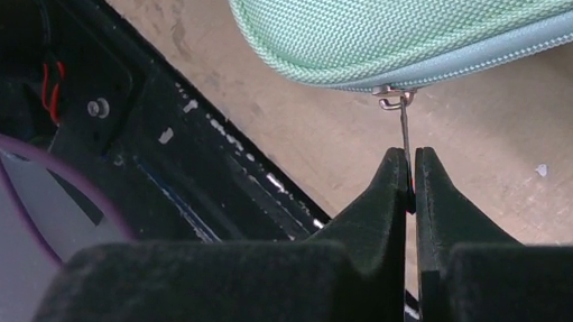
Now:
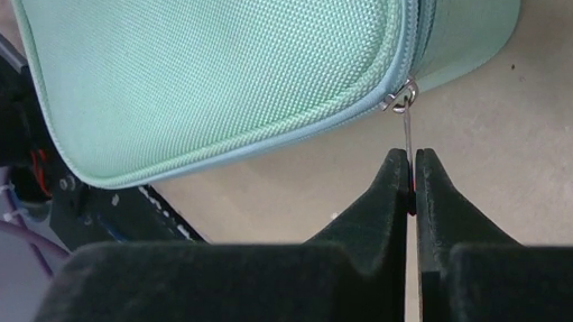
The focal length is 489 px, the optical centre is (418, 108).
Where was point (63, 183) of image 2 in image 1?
[93, 107]
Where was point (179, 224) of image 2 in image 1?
[270, 172]
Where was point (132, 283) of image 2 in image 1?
on the gripper
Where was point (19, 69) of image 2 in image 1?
out of view
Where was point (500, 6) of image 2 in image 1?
out of view
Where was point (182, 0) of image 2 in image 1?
out of view
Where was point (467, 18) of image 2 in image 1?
out of view
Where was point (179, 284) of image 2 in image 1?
on the gripper
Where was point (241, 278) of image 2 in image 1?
on the gripper
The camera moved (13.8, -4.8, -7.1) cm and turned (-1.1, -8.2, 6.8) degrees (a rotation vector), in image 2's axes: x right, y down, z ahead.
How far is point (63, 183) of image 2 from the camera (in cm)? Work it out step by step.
Match in image 1: (93, 107)
Lens distortion: small
Without the rotation = (93, 107) rotated by (1.1, 8.2, -6.8) degrees = (187, 130)
Disparity in x = 187 - 63 = 124 px
Pixels from centre = 187 - 418 = -231 px
Depth = (focal length × move right - pixels from centre × move ahead) / disparity = (489 × 13.8 - (-231) × (-7.1)) / 124 = (6748.2 - 1640.1) / 124 = 5108.1 / 124 = 41.2 cm
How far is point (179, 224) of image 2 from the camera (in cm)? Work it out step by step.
Match in image 1: (270, 172)
Lens distortion: small
Without the rotation = (270, 172) rotated by (1.1, 8.2, -6.8) degrees = (351, 173)
Disparity in x = 351 - 179 = 172 px
Pixels from centre = 351 - 418 = -67 px
Depth = (focal length × move right - pixels from centre × move ahead) / disparity = (489 × 13.8 - (-67) × (-7.1)) / 172 = (6748.2 - 475.7) / 172 = 6272.5 / 172 = 36.5 cm
